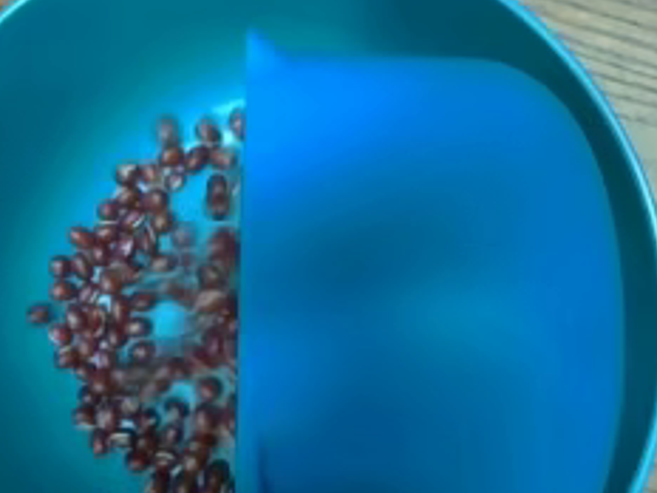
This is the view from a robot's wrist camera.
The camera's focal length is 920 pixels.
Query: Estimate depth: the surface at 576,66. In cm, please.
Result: 17.7cm.
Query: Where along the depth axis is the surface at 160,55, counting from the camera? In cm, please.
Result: 22.9cm.
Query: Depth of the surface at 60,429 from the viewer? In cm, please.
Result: 23.8cm.
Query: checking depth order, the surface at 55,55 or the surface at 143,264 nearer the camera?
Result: The surface at 55,55.
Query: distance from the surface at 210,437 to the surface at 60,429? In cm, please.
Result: 4.0cm.
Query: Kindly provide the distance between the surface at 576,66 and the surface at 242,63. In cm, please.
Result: 9.4cm.
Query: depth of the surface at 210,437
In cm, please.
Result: 23.8cm.
